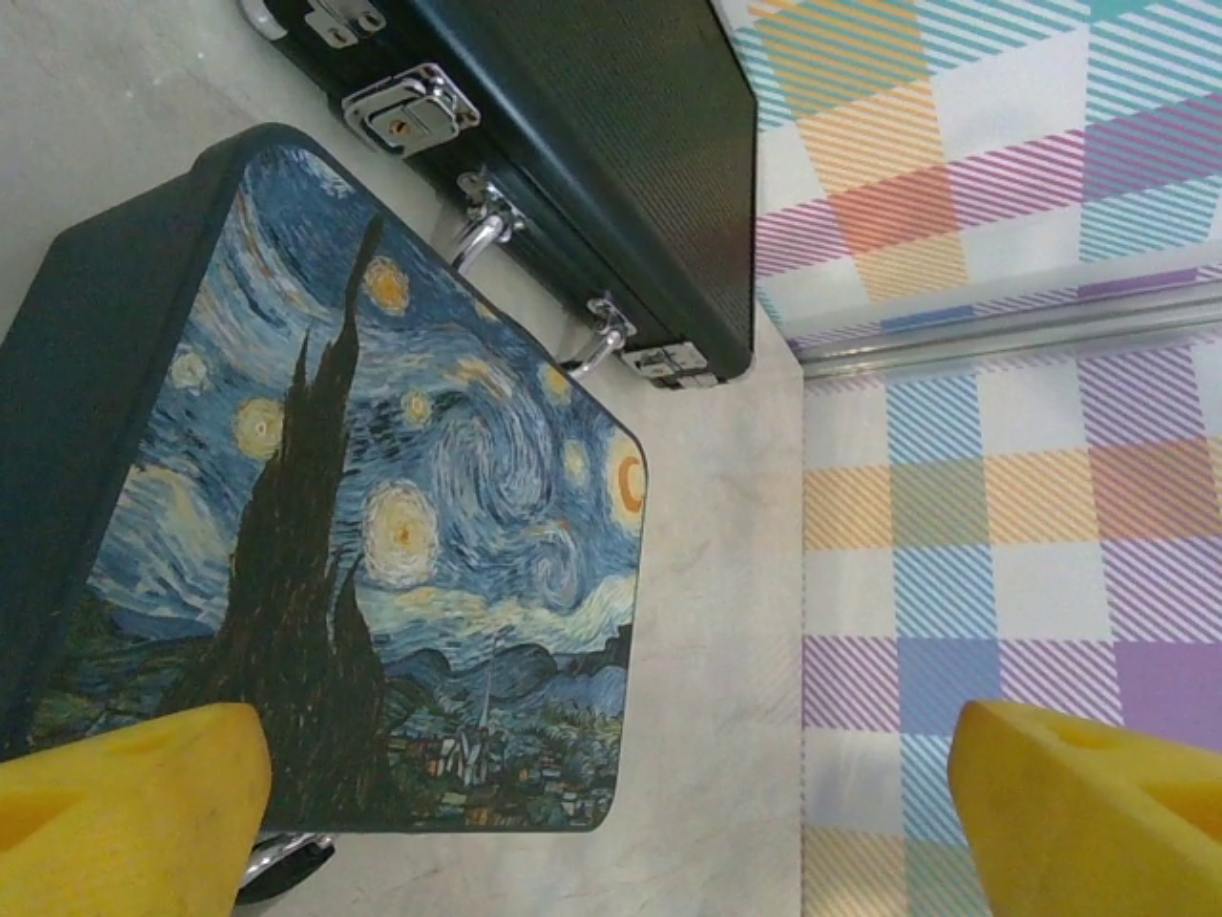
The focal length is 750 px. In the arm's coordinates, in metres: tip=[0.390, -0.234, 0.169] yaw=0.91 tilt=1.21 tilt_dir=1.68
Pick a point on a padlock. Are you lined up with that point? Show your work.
Padlock: at (287, 870)
Where the gripper would land if lowered straight down: (227, 723)
Error right in the image ≈ 0.055 m
Error up in the image ≈ -0.040 m
Image right, in the arm's axes = (cos(yaw), sin(yaw)) = (cos(0.91), sin(0.91)) = (0.614, 0.790)
Image up, in the arm's axes = (-sin(yaw), cos(yaw)) = (-0.790, 0.614)
Move = error right · image right + error up · image up = 0.055 · (0.614, 0.790) + (-0.040) · (-0.790, 0.614) = (0.065, 0.019) m
Goal = tip + move = (0.390, -0.234) + (0.065, 0.019) = (0.455, -0.215) m
Distance to move = √(0.065² + 0.019²) = 0.068 m
Lined up (within 0.02 m)? 0.068 ≥ 0.02, so no
